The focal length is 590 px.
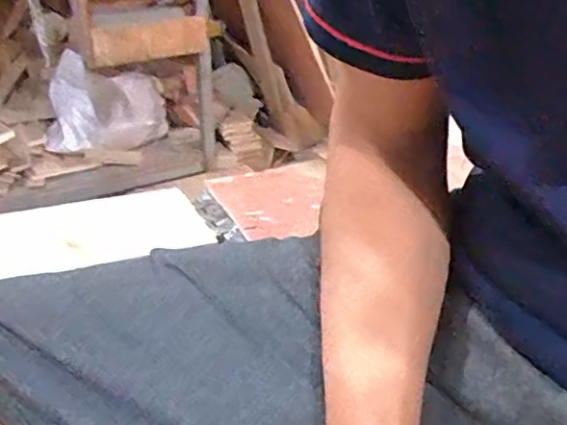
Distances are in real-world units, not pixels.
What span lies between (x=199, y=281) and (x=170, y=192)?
1.191 feet

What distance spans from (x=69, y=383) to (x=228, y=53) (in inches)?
60.22

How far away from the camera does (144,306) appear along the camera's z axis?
40.8 centimetres

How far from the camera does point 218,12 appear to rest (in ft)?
4.15

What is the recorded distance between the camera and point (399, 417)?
0.33 meters

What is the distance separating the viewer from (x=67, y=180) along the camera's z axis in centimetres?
129.0

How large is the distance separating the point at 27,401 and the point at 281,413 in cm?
16.1

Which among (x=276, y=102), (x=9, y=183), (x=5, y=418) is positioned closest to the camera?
(x=5, y=418)

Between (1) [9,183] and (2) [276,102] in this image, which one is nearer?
(1) [9,183]

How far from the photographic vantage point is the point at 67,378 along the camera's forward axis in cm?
37.0

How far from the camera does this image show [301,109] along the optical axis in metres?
1.62

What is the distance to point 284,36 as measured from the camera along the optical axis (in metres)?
1.50

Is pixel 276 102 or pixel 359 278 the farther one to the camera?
pixel 276 102

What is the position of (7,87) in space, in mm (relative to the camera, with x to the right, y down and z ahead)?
(-734, -334, 1546)

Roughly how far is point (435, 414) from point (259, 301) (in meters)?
0.13

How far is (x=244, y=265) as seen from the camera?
1.411 feet

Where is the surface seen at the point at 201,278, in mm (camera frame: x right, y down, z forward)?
(-58, 47, 421)

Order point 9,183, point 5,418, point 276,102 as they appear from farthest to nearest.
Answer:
1. point 276,102
2. point 9,183
3. point 5,418

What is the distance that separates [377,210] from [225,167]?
3.624ft

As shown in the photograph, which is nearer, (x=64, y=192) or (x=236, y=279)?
(x=236, y=279)

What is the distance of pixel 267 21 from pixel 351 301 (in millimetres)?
1192

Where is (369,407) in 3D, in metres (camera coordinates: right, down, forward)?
(0.047, 0.107, 0.329)

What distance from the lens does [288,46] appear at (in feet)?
5.00
